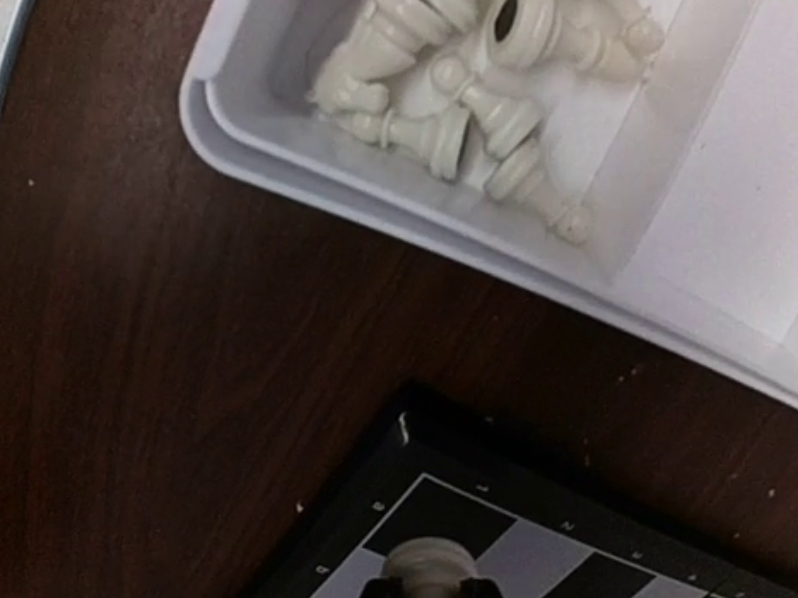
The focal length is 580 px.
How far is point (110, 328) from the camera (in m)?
0.142
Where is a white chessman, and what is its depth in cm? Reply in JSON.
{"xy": [520, 183], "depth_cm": 11.8}
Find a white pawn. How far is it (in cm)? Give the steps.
Pixel: (508, 122)
Opposite edges: (446, 57), (524, 141)
Span in pixels = √((524 − 446)² + (141 − 57)²) = 115 px
True span ≈ 2.3 cm
Distance from the camera = focal length × true span ÷ span in pixels = 580 × 2.3 ÷ 115 = 11.6 cm
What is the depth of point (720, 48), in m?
0.119
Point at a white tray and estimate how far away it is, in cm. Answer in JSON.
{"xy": [771, 190], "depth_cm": 13.3}
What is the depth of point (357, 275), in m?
0.139
